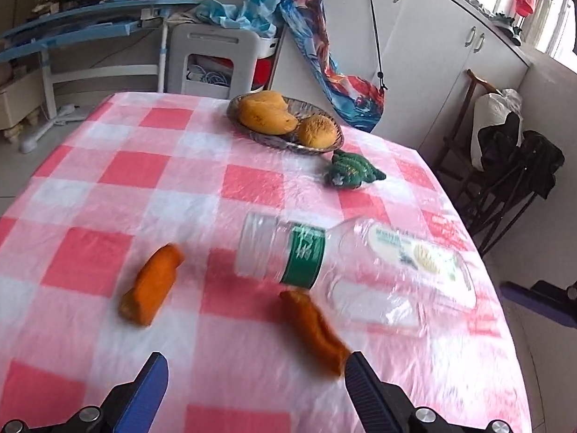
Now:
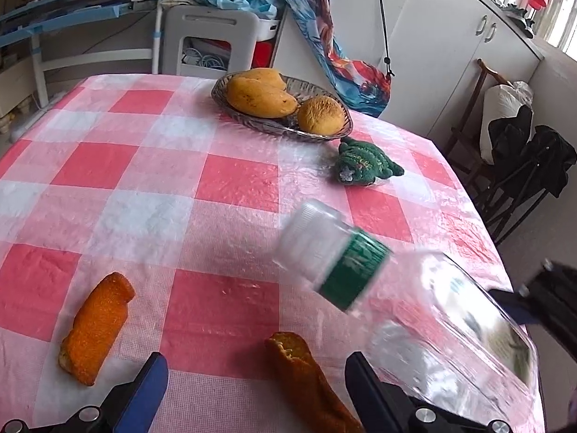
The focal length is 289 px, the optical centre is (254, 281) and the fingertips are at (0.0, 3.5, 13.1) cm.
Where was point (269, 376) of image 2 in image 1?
[283, 320]
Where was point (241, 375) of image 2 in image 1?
[263, 319]
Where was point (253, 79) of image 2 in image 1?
[261, 101]
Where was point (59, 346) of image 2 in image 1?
[120, 299]
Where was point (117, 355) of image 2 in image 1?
[169, 304]
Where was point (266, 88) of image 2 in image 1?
[271, 109]
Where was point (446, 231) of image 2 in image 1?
[424, 225]
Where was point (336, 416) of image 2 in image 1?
[335, 346]
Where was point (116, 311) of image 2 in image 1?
[169, 272]
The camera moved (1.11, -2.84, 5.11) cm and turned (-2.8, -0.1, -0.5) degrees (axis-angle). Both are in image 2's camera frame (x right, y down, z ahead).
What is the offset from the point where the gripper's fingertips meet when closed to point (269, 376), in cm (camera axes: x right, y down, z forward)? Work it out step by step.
In image 1: (283, 320)
Lens distortion: small
Without the rotation = (283, 320) rotated by (2.8, 0.1, 0.5) degrees = (283, 306)
Shift in y = 306 - 376 = -70 px
Pixels from centre = 306 - 281 = 25 px
Depth = (focal length * move down - pixels from centre * move ahead) / shift = (289 * (-2.84) - 25 * 5.11) / (-70) = (-820.76 - 127.75) / (-70) = -948.51 / (-70) = 13.6 cm
Right of the camera = (x - centre x) * depth / focal length = (269 - 254) * 13.6 / 289 = 0.7 cm
Down from the camera = (y - centre y) * depth / focal length = (376 - 281) * 13.6 / 289 = 4.5 cm
Offset = (right, down, depth) - fingertips = (0.7, 4.5, 13.6) - (0.0, 3.5, 13.1) = (0.7, 1.0, 0.5) cm
Between the fingers? maybe
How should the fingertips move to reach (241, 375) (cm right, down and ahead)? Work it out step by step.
In image 1: (263, 319)
Lens distortion: small
Without the rotation = (263, 319) rotated by (2.8, 0.1, 0.5) degrees = (263, 305)
Shift in y = 305 - 375 = -70 px
Pixels from centre = 305 - 281 = 24 px
Depth = (focal length * move down - pixels from centre * move ahead) / shift = (289 * (-2.84) - 24 * 5.11) / (-70) = (-820.76 - 122.64) / (-70) = -943.4 / (-70) = 13.5 cm
Right of the camera: about -0.6 cm
Down from the camera: about 4.6 cm
Offset = (right, down, depth) - fingertips = (-0.6, 4.6, 13.5) - (0.0, 3.5, 13.1) = (-0.6, 1.1, 0.4) cm
Between the fingers? maybe
